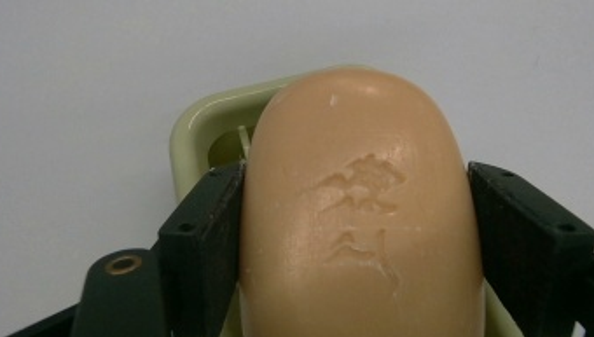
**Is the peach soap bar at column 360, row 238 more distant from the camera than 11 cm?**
no

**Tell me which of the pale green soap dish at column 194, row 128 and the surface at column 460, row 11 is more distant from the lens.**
surface at column 460, row 11

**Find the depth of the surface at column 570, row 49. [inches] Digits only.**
7.4

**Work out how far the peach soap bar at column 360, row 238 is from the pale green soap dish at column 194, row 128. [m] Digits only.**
0.081

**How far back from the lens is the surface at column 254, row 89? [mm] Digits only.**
141

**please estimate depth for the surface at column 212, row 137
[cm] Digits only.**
14.1

